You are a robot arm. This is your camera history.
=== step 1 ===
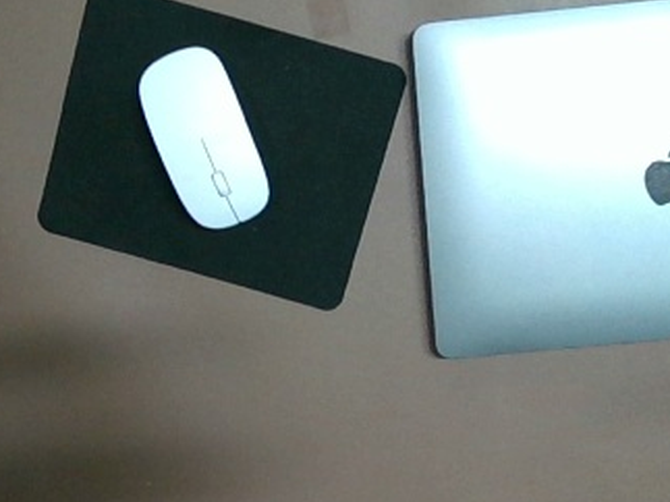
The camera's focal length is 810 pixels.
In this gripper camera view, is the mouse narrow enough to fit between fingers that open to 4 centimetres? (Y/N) N
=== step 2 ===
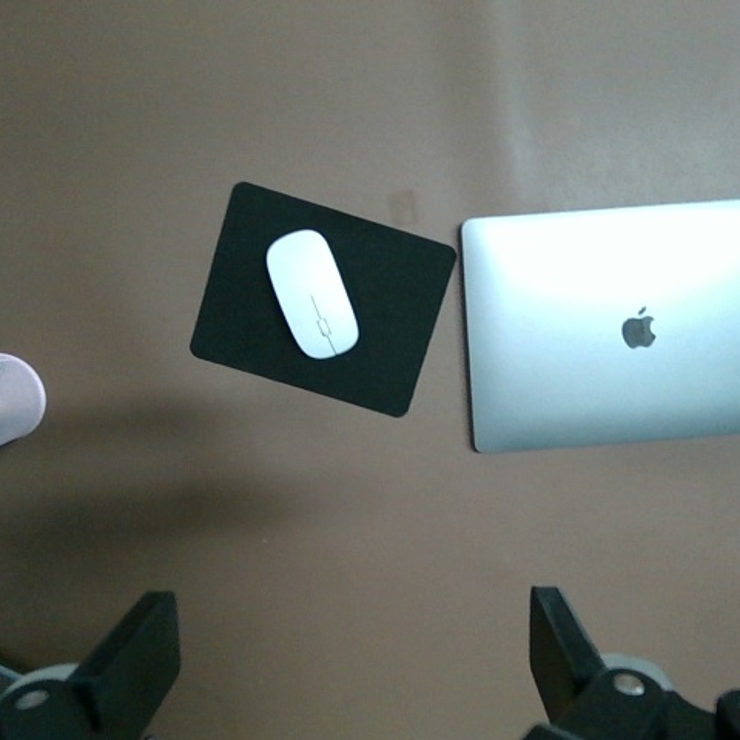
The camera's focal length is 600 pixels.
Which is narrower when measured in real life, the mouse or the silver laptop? the mouse
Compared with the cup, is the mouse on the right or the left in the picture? right
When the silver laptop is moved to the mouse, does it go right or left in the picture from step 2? left
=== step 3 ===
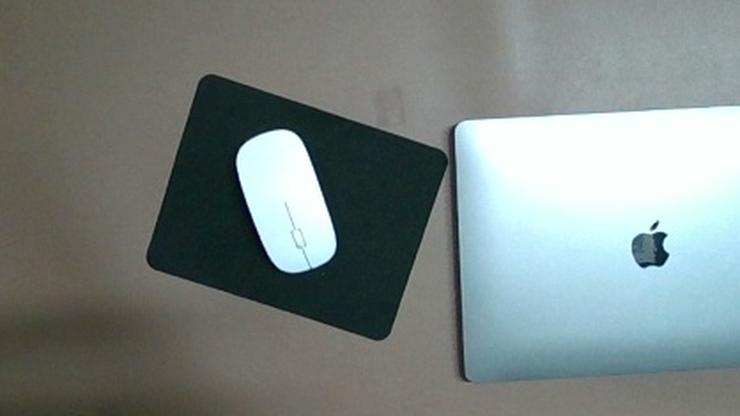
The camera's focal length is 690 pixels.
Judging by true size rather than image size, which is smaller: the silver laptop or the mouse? the mouse
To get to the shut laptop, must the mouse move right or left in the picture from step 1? right
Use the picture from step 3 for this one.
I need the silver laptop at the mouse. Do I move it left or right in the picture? left
